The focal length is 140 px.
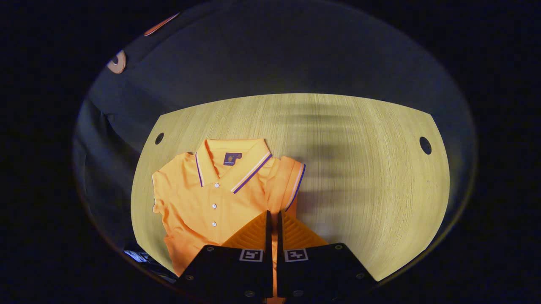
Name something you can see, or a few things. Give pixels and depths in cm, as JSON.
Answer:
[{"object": "wooden table", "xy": [359, 169], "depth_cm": 19.7}, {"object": "orange polo shirt", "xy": [203, 198], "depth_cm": 23.5}]

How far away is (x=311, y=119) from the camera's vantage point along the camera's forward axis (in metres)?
0.260

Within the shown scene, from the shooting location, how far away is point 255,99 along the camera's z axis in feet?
1.050

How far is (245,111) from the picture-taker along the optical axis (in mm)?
310

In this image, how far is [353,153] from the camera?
0.691 feet

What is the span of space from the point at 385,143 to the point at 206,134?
40.8cm

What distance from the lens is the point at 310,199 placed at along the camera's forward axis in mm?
198

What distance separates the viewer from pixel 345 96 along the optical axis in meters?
0.269

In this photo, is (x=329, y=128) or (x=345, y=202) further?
(x=329, y=128)

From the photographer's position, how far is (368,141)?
0.212 m

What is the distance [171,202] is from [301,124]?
36.2 cm

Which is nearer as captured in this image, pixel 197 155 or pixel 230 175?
pixel 230 175

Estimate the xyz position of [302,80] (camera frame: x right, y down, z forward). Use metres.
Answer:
(0.068, -0.187, 0.251)

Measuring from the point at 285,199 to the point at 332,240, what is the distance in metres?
0.128

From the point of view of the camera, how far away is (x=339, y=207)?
0.589ft

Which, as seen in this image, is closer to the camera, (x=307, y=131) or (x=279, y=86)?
(x=307, y=131)

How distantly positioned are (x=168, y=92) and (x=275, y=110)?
36.2 centimetres

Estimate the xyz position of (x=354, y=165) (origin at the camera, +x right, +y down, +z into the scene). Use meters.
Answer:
(0.143, 0.020, 0.202)
